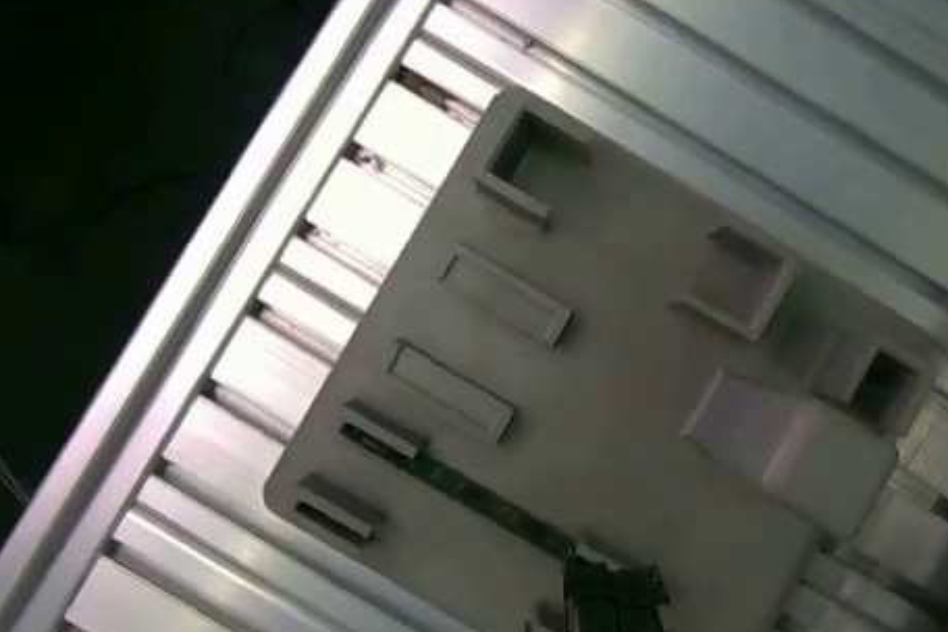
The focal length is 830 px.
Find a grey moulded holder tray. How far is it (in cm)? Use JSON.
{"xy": [495, 431], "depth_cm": 33.5}
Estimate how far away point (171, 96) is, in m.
1.167
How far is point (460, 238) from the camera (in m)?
0.347
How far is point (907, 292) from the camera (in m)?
0.360
